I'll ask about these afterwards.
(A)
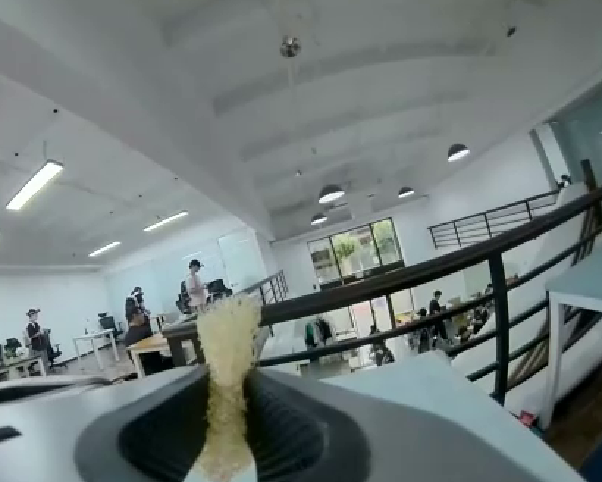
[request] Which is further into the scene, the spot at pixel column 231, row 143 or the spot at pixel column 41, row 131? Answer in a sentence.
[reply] I'd go with the spot at pixel column 231, row 143.
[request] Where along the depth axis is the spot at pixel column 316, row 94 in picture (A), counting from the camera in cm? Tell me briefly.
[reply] Approximately 340 cm.
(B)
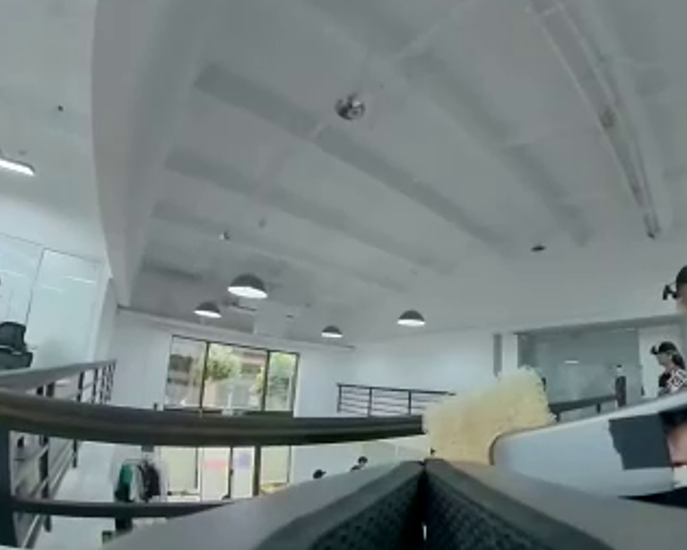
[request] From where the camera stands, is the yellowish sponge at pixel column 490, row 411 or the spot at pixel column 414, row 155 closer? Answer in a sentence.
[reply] The yellowish sponge at pixel column 490, row 411 is nearer.
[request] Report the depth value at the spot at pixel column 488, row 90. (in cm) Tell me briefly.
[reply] Around 257 cm.
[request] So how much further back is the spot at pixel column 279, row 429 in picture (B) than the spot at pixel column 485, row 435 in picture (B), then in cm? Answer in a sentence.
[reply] The spot at pixel column 279, row 429 in picture (B) is farther by 75 cm.
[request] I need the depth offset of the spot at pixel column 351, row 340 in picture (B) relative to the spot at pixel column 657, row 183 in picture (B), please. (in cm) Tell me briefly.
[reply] Looks like 399 cm.
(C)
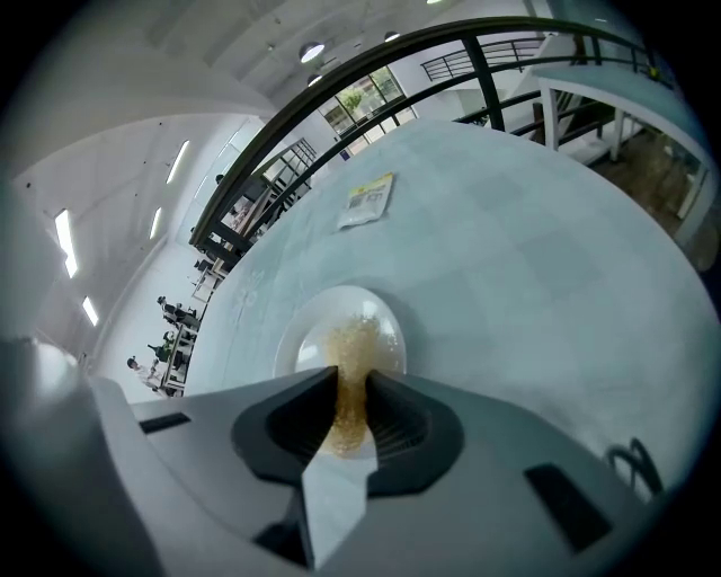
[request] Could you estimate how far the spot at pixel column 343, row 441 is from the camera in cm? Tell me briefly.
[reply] 10 cm from the camera.
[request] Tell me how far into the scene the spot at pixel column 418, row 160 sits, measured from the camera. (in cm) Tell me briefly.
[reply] Maybe 23 cm.
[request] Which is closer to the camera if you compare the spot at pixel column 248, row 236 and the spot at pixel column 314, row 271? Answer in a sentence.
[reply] The spot at pixel column 314, row 271 is closer.
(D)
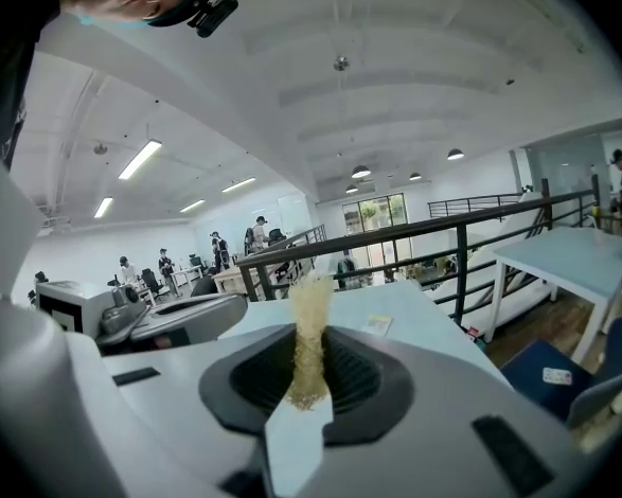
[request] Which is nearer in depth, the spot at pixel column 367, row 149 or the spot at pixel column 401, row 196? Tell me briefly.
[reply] the spot at pixel column 367, row 149
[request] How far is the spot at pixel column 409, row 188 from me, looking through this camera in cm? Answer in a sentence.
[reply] I'd estimate 544 cm.
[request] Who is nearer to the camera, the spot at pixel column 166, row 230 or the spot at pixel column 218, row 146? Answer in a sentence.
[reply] The spot at pixel column 218, row 146 is the nearer one.
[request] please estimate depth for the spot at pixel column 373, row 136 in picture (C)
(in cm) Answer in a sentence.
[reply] The spot at pixel column 373, row 136 in picture (C) sits about 476 cm away.
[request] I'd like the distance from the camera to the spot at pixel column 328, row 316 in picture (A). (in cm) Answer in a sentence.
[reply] It's roughly 664 cm from the lens.
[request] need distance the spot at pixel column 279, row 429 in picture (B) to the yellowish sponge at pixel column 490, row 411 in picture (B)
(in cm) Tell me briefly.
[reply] Around 88 cm.
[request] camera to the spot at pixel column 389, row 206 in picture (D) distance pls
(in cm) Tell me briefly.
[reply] Roughly 577 cm.
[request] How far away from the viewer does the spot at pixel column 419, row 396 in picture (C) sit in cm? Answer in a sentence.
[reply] I'd say 7 cm.
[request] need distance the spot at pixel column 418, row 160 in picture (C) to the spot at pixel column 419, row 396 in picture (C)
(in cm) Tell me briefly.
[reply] Looks like 32 cm.
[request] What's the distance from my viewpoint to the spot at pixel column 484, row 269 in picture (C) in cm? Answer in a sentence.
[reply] I'd estimate 11 cm.
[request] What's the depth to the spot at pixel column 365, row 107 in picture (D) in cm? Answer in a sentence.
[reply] It's 284 cm away.
